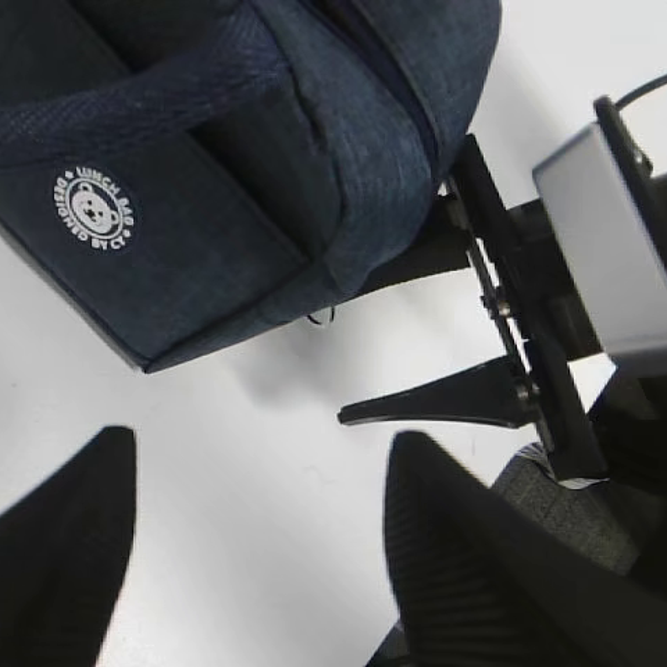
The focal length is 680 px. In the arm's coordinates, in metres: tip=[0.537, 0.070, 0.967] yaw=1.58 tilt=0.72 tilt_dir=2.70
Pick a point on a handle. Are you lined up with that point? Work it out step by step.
Handle: at (191, 89)
Where the gripper would land, going straight down: (97, 494)
Gap right in the image ≈ -0.013 m, after correcting for the viewing angle (in raw pixels, the point is right of the landing spot)
Gap up in the image ≈ 0.085 m
Image right, in the arm's axes = (cos(yaw), sin(yaw)) = (cos(1.58), sin(1.58)) = (-0.009, 1.000)
Image up, in the arm's axes = (-sin(yaw), cos(yaw)) = (-1.000, -0.009)
Move = gap right · image right + gap up · image up = -0.013 · (-0.009, 1.000) + 0.085 · (-1.000, -0.009) = (-0.085, -0.014) m
New position = tip + move = (0.537, 0.070) + (-0.085, -0.014) = (0.452, 0.056) m
Length of the move = √((-0.085)² + (-0.014)²) = 0.086 m
Lined up (within 0.02 m)? 0.086 ≥ 0.02, so no
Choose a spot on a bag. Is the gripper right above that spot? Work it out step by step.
Bag: at (209, 166)
Where the gripper would land, going straight down: (97, 494)
Gap right in the image ≈ 0.007 m
Gap up in the image ≈ 0.095 m
Image right, in the arm's axes = (cos(yaw), sin(yaw)) = (cos(1.58), sin(1.58)) = (-0.009, 1.000)
Image up, in the arm's axes = (-sin(yaw), cos(yaw)) = (-1.000, -0.009)
Move = gap right · image right + gap up · image up = 0.007 · (-0.009, 1.000) + 0.095 · (-1.000, -0.009) = (-0.095, 0.006) m
New position = tip + move = (0.537, 0.070) + (-0.095, 0.006) = (0.442, 0.076) m
Length of the move = √((-0.095)² + 0.006²) = 0.095 m
Lined up (within 0.02 m)? 0.095 ≥ 0.02, so no
